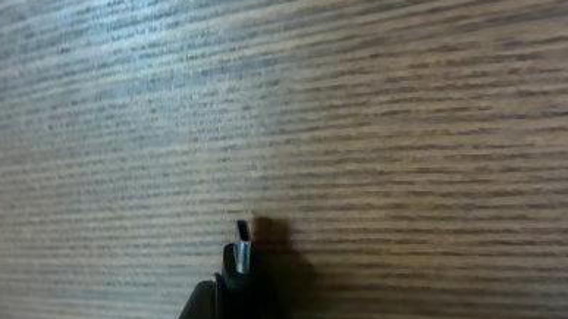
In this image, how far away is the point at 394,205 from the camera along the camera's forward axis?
88 mm

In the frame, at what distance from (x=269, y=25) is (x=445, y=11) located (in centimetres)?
2.9

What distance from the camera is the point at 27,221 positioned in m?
0.114

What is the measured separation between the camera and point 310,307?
99 millimetres

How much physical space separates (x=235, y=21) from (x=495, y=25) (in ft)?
0.140

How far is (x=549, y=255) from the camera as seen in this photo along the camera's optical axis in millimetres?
83

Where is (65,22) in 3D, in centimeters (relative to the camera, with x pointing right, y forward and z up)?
(-4.6, 9.5, 2.9)

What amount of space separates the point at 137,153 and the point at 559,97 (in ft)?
0.253

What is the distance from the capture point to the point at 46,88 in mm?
101

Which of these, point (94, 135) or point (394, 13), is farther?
point (94, 135)

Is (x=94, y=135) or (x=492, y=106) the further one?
(x=94, y=135)

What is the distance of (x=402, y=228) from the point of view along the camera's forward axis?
8.9 centimetres

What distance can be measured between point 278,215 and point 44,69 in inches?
2.37

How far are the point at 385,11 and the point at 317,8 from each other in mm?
11

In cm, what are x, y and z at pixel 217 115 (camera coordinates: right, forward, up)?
(-1.3, 9.2, 0.9)

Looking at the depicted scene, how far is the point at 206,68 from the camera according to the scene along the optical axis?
0.089 meters

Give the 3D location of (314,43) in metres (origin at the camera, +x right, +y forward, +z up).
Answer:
(0.005, 0.083, 0.020)

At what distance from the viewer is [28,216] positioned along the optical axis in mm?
113

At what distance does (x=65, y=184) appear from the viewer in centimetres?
10.7

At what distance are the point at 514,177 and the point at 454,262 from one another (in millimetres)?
18
